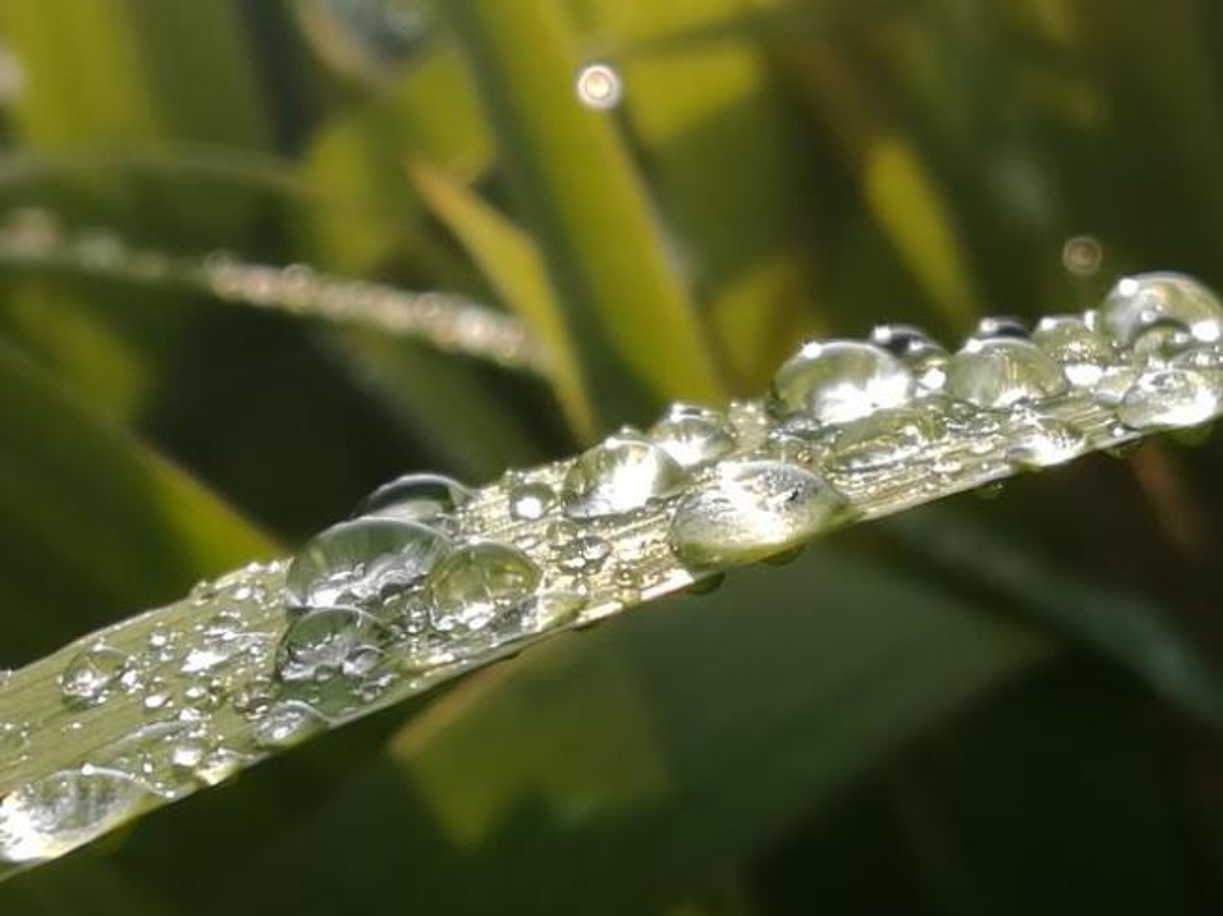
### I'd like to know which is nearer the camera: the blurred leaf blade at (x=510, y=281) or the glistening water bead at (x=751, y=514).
Pretty sure it's the glistening water bead.

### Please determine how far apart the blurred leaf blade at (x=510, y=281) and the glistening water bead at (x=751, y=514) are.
Estimated: 40 mm.

